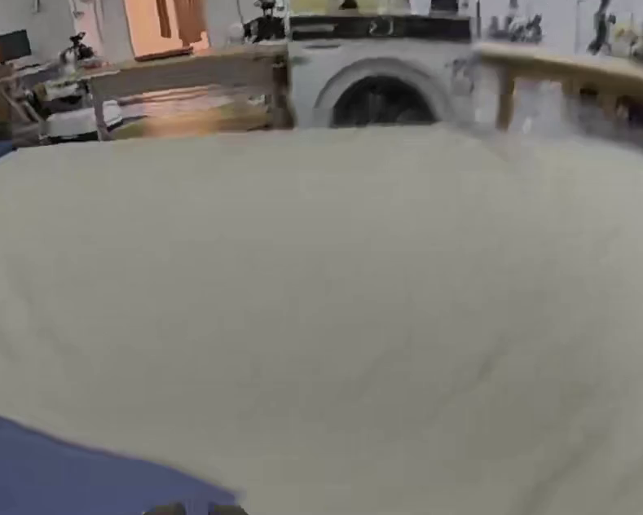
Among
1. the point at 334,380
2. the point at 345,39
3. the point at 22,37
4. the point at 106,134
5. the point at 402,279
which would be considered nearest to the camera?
the point at 334,380

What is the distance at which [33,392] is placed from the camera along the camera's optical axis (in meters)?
0.30

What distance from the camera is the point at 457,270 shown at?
446 millimetres

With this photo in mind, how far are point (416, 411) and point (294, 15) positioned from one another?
1.33 metres

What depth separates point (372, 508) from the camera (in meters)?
0.23

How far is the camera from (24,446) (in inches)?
9.81

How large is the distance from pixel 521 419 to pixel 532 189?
17.40 inches

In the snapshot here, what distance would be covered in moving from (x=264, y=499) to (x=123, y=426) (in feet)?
0.37

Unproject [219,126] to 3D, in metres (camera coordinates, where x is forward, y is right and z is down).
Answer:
(1.865, -0.404, -0.552)

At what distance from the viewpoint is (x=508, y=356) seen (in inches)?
13.26

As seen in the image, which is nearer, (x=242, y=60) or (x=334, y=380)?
(x=334, y=380)

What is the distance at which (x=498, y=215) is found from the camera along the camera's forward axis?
559 millimetres

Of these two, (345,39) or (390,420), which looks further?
(345,39)

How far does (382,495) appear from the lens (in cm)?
23.9

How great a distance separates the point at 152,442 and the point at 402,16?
1.40 m

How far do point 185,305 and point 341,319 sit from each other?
0.14m

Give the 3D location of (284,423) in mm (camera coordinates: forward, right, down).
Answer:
(285, -21, 106)

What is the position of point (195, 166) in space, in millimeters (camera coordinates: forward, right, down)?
(783, -215, -162)

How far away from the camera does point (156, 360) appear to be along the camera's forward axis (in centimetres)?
33.8

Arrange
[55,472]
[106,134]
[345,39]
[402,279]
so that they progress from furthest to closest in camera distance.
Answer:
[106,134] > [345,39] > [402,279] > [55,472]

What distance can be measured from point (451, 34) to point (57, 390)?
1433 mm

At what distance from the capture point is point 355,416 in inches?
11.44

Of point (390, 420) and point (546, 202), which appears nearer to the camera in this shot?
point (390, 420)
